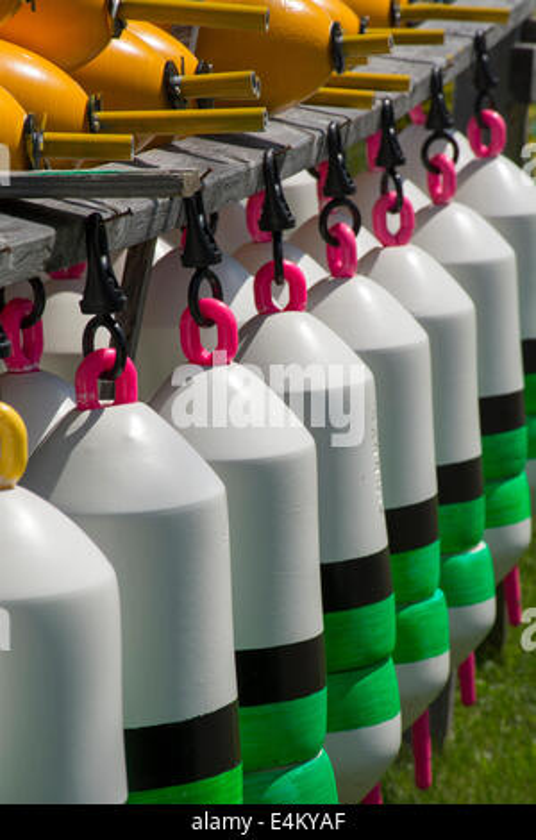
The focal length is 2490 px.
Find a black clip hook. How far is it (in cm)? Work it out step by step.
Position in the image: (438, 122)
Edges: (438, 68), (438, 174)
Size in the image = 174 − 68 = 106 px
True size ≈ 12.7 cm
Distance from the camera = focal length × true size ÷ size in the image = 2490 × 12.7 ÷ 106 = 298.3 cm
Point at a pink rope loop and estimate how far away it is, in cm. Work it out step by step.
Position in the image: (224, 335)
Edges: (206, 367), (211, 297)
Size in the image = √((211 − 206)² + (367 − 297)²) = 70 px
True size ≈ 6.3 cm
Distance from the camera = focal length × true size ÷ size in the image = 2490 × 6.3 ÷ 70 = 224.1 cm
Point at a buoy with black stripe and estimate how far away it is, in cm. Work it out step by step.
Position in the image: (340, 526)
Edges: (297, 268), (377, 778)
Size in the image = √((377 − 297)² + (778 − 268)²) = 516 px
True size ≈ 50.3 cm
Distance from the camera = focal length × true size ÷ size in the image = 2490 × 50.3 ÷ 516 = 242.7 cm
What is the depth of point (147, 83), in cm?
229.7
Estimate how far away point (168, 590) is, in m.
2.038
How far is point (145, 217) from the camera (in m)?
2.174
